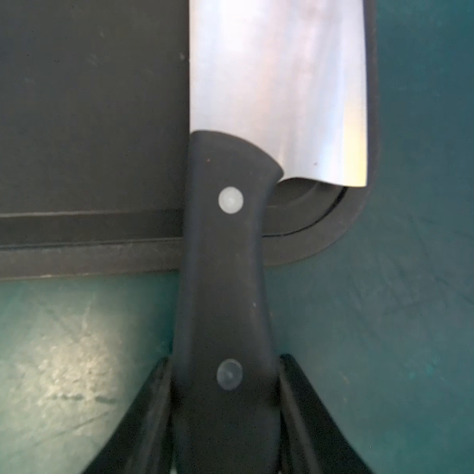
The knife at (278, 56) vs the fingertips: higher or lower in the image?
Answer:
In the image, the knife at (278, 56) appears higher than the fingertips.
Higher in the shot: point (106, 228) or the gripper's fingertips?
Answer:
In the shot, point (106, 228) appears higher than the gripper's fingertips.
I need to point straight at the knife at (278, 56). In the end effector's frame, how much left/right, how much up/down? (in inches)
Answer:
Move 1.0 in to the right and 3.9 in up.
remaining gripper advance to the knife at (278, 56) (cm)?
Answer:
6.2 cm forward.
